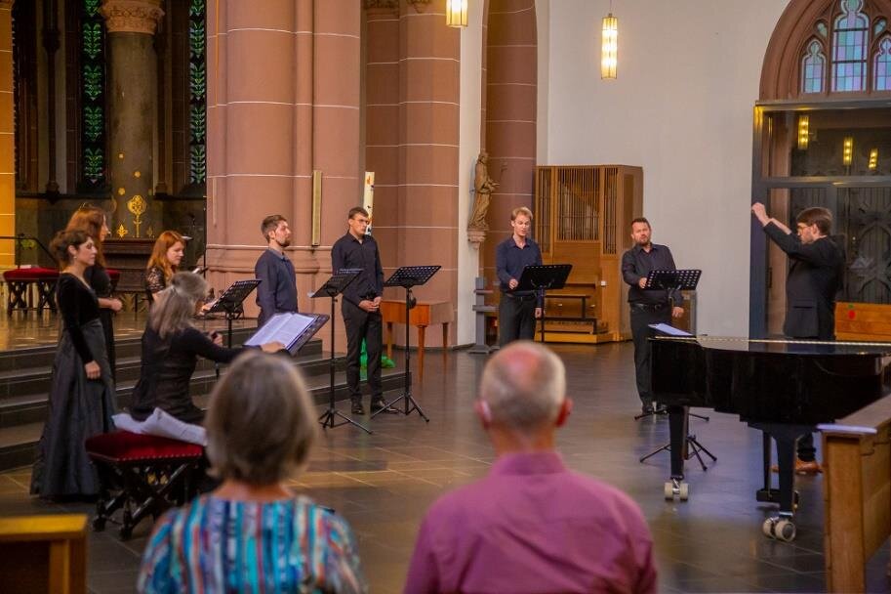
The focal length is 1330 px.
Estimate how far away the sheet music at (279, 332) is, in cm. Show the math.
Endpoints: (244, 344), (315, 316)
Physical size ≈ 42.2 cm
Apparent size = sqrt((315 - 244)^2 + (344 - 316)^2) = 76 px
Depth = focal length * physical size / apparent size = 1330 * 42.2 / 76 = 738.5 cm
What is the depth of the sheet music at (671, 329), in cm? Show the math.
Endpoints: (648, 325), (693, 335)
Physical size ≈ 27.1 cm
Apparent size = sqrt((693 - 648)^2 + (335 - 325)^2) = 46 px
Depth = focal length * physical size / apparent size = 1330 * 27.1 / 46 = 783.5 cm
